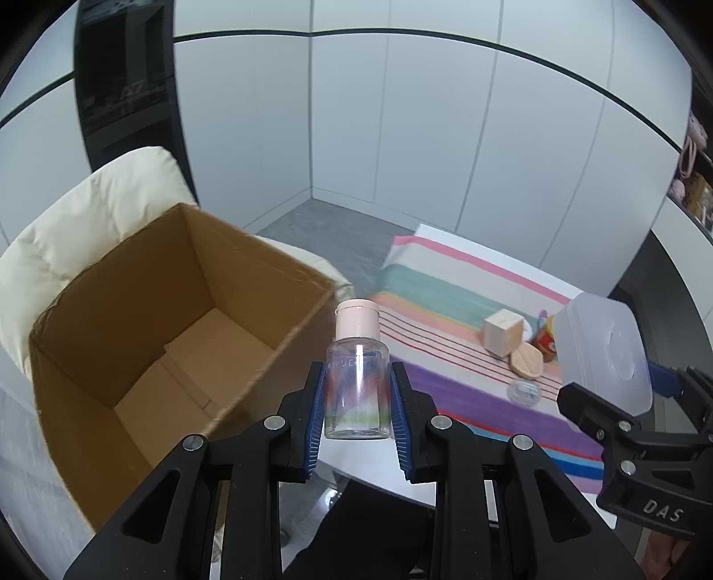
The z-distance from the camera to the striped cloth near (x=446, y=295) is 46.9 cm.
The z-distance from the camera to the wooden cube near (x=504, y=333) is 34.7 cm.
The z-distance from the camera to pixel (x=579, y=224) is 87.3 cm.
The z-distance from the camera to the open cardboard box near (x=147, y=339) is 34.5 cm.
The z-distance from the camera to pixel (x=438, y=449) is 6.9 cm.
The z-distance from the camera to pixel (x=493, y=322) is 36.6 cm.
